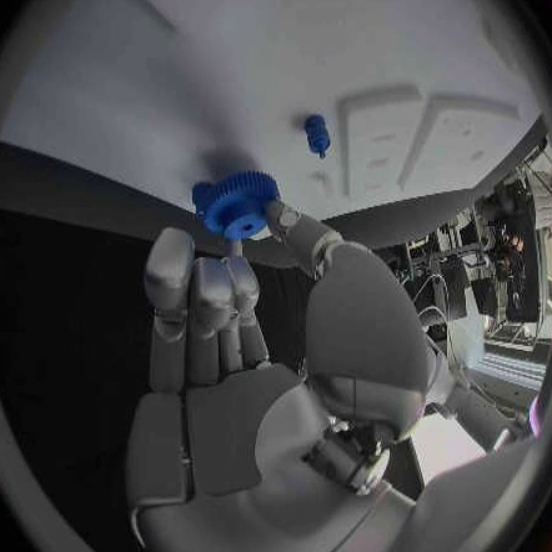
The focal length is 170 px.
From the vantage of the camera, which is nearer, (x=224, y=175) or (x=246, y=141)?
(x=246, y=141)

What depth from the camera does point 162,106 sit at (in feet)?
0.19

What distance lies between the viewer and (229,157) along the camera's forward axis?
10.8 cm

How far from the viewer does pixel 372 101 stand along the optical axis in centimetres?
6.6

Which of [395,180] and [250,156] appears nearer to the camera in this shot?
[250,156]

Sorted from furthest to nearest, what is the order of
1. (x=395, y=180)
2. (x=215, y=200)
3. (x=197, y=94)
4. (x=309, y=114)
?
(x=395, y=180), (x=215, y=200), (x=309, y=114), (x=197, y=94)

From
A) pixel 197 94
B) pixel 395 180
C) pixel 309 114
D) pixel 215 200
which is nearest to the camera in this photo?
pixel 197 94

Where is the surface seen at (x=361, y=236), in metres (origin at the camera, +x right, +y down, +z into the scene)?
(0.213, -0.077, 0.382)

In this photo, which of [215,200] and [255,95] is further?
[215,200]

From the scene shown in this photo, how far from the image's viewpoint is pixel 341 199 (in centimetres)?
18.8

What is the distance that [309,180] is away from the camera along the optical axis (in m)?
0.15

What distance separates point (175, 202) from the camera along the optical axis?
144 mm

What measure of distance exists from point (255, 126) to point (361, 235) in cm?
36.4

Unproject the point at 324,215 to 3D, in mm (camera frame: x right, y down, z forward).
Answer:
(69, -69, 230)

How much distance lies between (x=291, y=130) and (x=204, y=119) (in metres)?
0.06

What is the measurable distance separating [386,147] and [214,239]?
0.26 metres

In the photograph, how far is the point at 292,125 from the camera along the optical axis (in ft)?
0.29

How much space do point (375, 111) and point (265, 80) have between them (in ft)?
0.21

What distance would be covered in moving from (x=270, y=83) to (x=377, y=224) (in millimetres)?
324

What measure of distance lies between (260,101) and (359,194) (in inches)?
5.40

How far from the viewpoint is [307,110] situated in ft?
0.26

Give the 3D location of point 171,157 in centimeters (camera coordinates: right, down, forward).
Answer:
(-7.3, -6.6, 9.2)

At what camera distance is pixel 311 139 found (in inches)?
3.38
